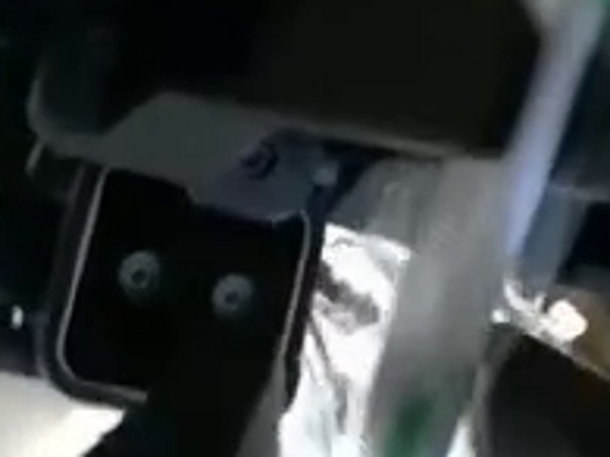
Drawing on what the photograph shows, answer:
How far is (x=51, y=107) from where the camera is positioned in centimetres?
13.9

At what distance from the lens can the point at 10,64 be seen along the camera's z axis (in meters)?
0.222

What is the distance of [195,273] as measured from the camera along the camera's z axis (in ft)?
0.624

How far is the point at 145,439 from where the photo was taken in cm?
7.7

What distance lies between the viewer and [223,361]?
94 mm

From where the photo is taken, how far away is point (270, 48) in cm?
11.8

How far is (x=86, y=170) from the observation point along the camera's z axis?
0.612 ft

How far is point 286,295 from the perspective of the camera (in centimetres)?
19.2

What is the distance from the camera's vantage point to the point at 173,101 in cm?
12.8
